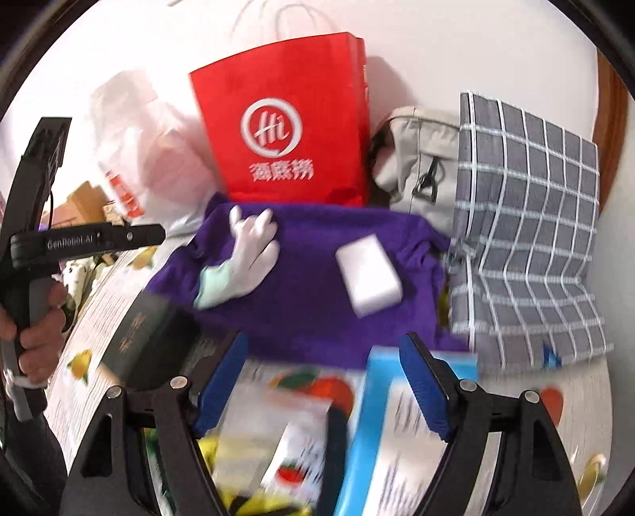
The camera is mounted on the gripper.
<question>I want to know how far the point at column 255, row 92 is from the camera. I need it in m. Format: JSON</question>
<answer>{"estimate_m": 0.241}</answer>
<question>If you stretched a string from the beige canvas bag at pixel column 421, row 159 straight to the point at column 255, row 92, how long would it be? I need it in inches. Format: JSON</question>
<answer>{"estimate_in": 9.1}</answer>
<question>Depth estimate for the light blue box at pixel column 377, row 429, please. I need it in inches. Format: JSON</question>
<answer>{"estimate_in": 5.2}</answer>
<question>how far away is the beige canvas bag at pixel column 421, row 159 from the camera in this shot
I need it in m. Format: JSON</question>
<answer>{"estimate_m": 0.276}</answer>
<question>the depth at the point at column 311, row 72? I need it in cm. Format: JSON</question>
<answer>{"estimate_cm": 21.4}</answer>
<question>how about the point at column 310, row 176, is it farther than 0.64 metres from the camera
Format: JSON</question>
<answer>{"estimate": false}</answer>
